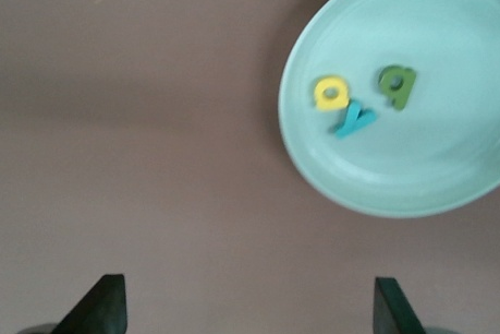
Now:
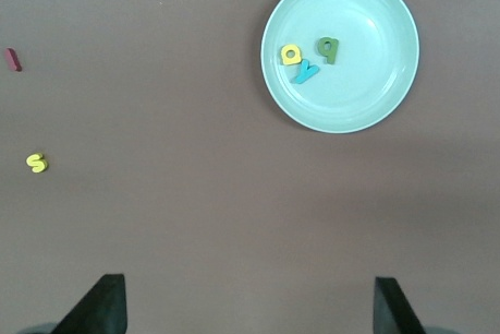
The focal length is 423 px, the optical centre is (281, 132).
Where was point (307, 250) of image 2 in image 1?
[336, 333]
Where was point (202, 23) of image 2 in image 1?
[176, 35]
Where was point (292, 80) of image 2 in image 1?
[330, 131]
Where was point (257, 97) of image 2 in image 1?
[272, 152]
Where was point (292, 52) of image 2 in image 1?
[334, 91]
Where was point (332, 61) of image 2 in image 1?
[402, 104]
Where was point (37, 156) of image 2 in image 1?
out of view
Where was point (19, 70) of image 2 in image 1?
out of view
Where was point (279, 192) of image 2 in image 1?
[301, 271]
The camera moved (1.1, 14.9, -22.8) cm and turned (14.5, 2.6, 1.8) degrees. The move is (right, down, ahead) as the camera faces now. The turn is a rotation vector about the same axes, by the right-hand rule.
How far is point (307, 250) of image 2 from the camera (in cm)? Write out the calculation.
Match in image 1: (336, 333)
Lens distortion: small
With the camera's turn undone = (336, 333) rotated by (-14.5, -2.6, -1.8) degrees = (334, 482)
Parallax in y = 482 - 250 = 232 px
Pixels from centre = 482 - 132 = 350 px
Depth = (focal length * move down - pixels from centre * move ahead) / parallax = (423 * 14.9 - 350 * (-22.8)) / 232 = (6302.7 - (-7980)) / 232 = 14282.7 / 232 = 61.6 cm
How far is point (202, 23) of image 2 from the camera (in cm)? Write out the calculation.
Match in image 1: (176, 35)
Lens distortion: small
With the camera's turn undone = (176, 35) rotated by (-14.5, -2.6, -1.8) degrees = (157, 147)
Parallax in y = 147 - 23 = 124 px
Pixels from centre = 147 - 132 = 15 px
Depth = (focal length * move down - pixels from centre * move ahead) / parallax = (423 * 14.9 - 15 * (-22.8)) / 124 = (6302.7 - (-342)) / 124 = 6644.7 / 124 = 53.6 cm
